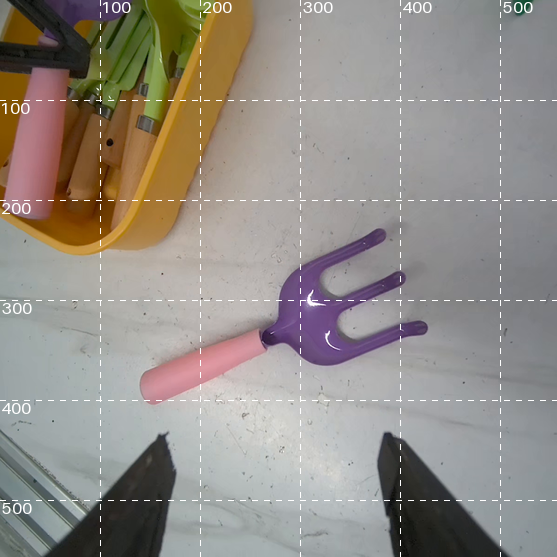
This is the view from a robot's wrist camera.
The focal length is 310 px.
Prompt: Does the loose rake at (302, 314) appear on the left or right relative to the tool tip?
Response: right

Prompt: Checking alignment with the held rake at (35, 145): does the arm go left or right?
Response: left

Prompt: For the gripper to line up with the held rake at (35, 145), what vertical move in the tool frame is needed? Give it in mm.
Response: 70 up

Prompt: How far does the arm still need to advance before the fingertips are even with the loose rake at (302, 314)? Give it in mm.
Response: 129

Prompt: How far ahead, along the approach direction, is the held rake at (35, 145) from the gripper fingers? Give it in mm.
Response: 150

